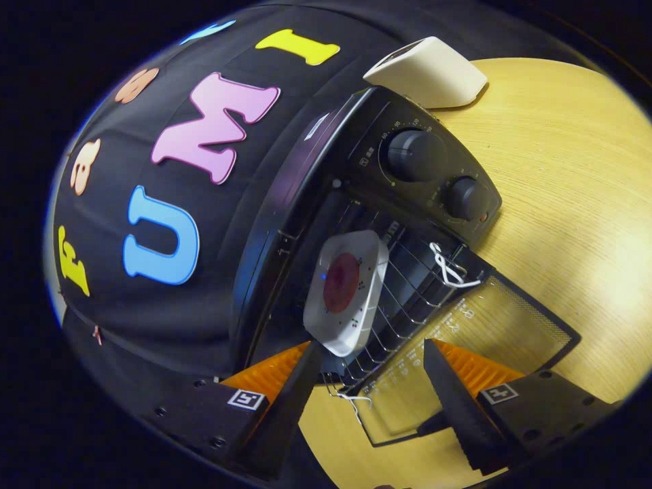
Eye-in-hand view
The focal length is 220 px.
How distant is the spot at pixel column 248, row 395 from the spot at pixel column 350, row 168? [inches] Somewhere around 5.6 inches.
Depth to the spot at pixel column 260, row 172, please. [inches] Estimated at 24.3 inches.
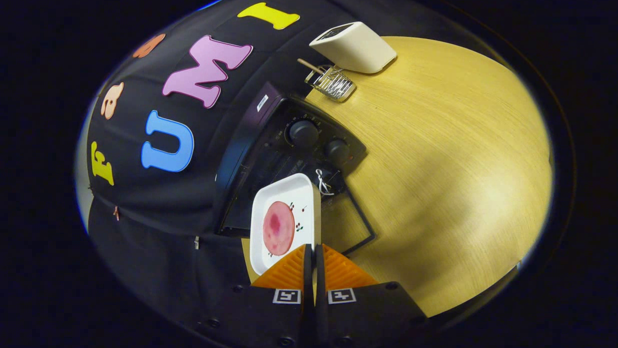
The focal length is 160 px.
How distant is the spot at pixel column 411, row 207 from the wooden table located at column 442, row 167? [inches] Somewhere around 3.4 inches.
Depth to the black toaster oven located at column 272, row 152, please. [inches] Estimated at 8.7 inches.
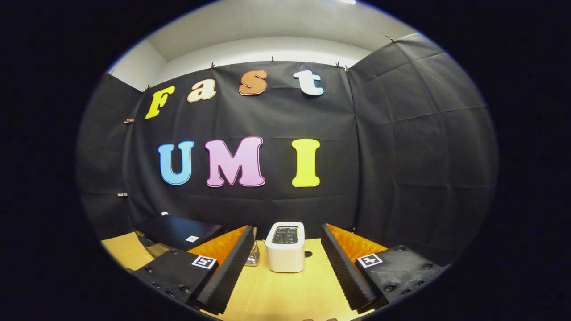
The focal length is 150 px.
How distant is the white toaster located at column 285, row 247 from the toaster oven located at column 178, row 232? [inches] Somewhere around 14.8 inches.
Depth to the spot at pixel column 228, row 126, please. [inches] Estimated at 31.8 inches.
